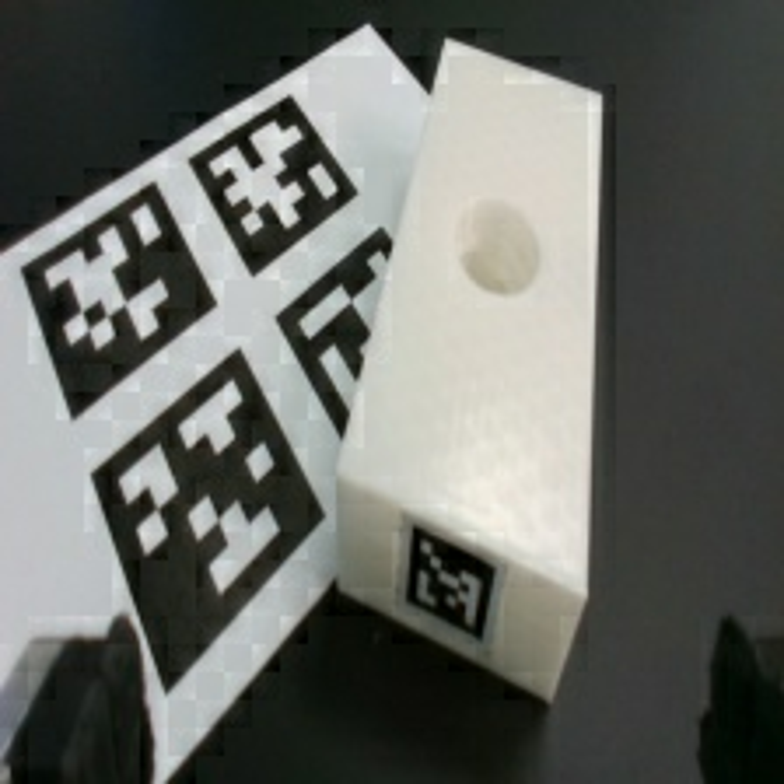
how far apart the smaller white block at (484, 351) and the marker board at (176, 351)
Report lengths in inches. Digits only.
4.0
How wide do my fingers need to spread to hold the smaller white block (inches)? Digits only.
2.4
